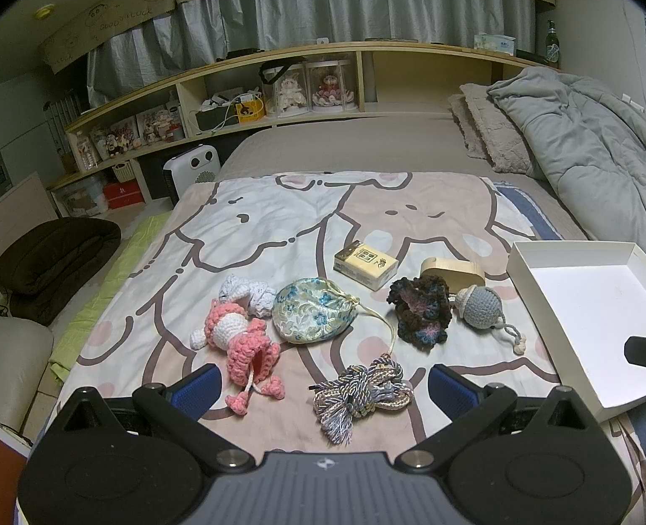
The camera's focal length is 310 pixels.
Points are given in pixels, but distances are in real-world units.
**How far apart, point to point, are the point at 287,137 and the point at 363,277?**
74.1 centimetres

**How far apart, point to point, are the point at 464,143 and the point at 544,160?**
31.6 centimetres

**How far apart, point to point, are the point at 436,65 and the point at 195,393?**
147.7 centimetres

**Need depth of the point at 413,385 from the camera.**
29.4 centimetres

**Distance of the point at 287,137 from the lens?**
97.9 centimetres

